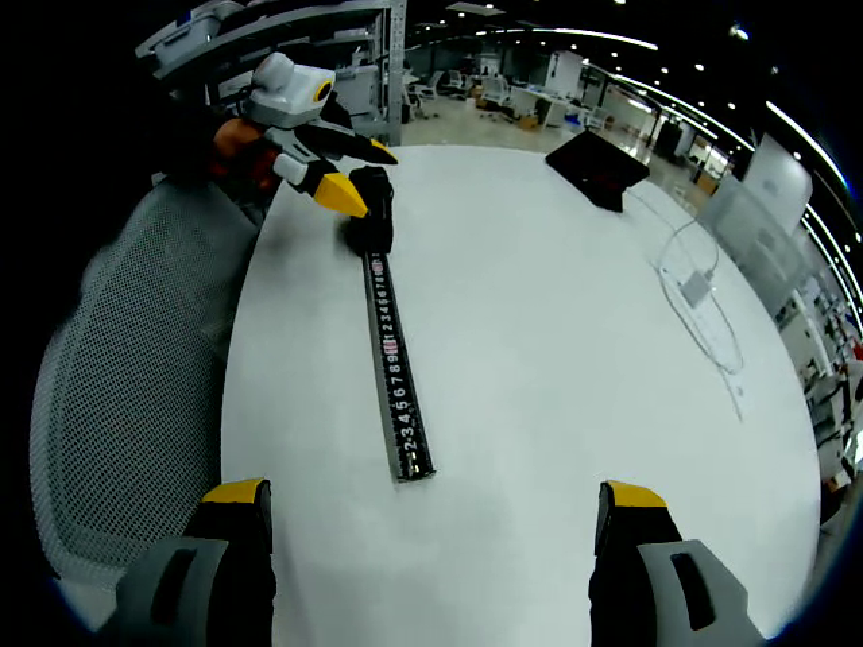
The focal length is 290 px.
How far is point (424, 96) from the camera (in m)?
3.438
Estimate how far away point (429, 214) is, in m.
0.329
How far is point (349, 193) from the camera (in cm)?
20.2
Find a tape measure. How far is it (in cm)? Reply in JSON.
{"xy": [399, 407], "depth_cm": 18.7}
